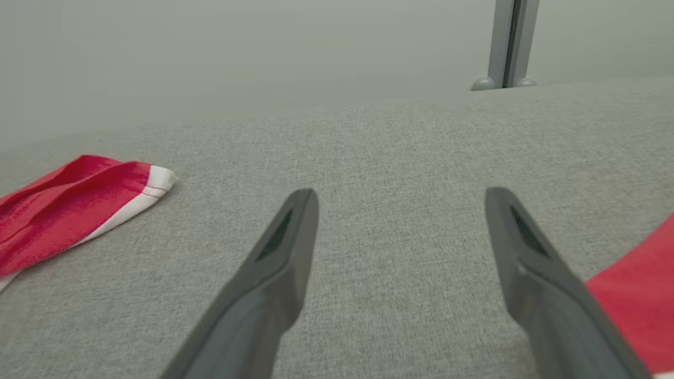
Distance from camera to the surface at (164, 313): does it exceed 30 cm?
nope

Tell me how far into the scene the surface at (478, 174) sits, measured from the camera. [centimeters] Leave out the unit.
24.5

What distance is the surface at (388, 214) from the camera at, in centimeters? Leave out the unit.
22.7

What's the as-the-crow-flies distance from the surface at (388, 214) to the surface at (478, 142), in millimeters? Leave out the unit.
97

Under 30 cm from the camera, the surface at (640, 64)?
nope

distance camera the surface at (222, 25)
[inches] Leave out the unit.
24.7

